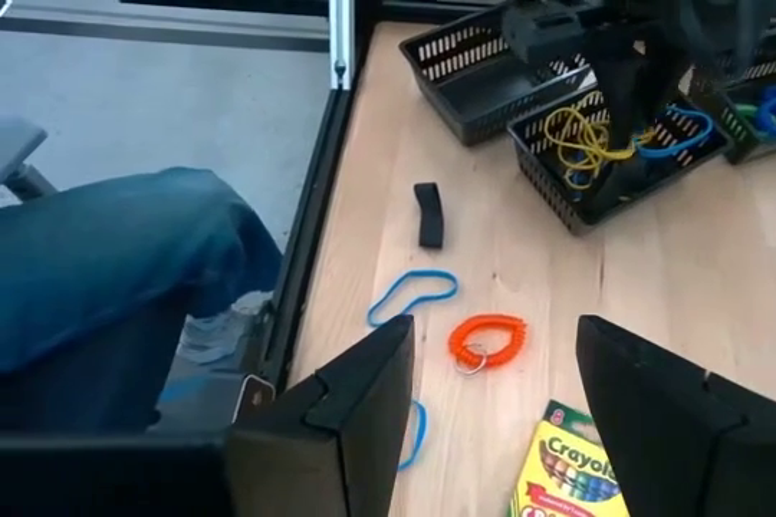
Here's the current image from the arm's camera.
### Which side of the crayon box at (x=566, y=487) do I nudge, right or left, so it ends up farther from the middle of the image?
left

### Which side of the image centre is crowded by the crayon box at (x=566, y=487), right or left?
right

